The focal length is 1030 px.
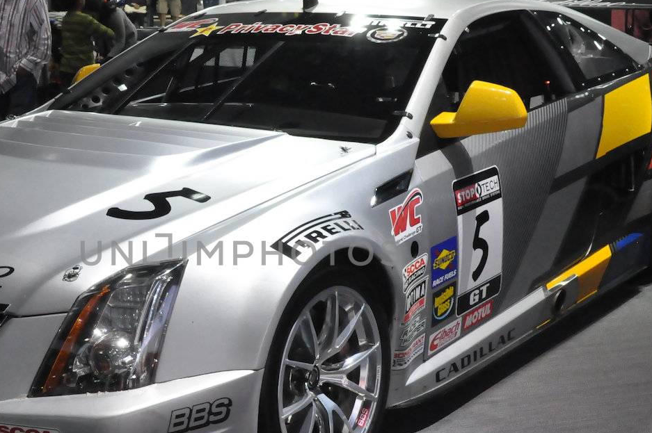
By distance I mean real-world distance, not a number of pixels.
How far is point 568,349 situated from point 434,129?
1306 millimetres

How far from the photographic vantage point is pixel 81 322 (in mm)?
2206

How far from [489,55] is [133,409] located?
6.46 ft

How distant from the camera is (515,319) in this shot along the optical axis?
3.51 m

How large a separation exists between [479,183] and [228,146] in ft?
2.70

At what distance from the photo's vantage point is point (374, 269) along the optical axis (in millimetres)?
2817

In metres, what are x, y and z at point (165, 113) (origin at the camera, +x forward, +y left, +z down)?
(3.45, 0.54, -0.35)

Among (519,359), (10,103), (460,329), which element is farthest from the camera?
(10,103)

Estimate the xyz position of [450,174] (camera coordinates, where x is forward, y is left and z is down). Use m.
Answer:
(3.13, -0.37, -0.13)

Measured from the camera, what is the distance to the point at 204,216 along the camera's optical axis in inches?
98.4

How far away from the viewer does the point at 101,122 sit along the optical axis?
3.36 m

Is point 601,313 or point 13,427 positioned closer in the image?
point 13,427

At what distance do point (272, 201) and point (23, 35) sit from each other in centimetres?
417

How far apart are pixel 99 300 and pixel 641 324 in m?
2.73

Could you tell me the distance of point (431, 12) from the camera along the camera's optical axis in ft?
11.5

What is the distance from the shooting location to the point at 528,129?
3.54m

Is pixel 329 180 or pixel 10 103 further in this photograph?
pixel 10 103

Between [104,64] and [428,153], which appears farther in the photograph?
[104,64]

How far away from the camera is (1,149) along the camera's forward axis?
10.1 ft

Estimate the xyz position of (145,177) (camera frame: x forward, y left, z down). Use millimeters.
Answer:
(2720, 481, -105)

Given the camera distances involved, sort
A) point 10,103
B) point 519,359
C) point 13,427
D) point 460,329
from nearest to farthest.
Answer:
1. point 13,427
2. point 460,329
3. point 519,359
4. point 10,103

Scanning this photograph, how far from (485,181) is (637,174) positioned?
128 cm

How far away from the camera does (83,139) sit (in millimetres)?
3121
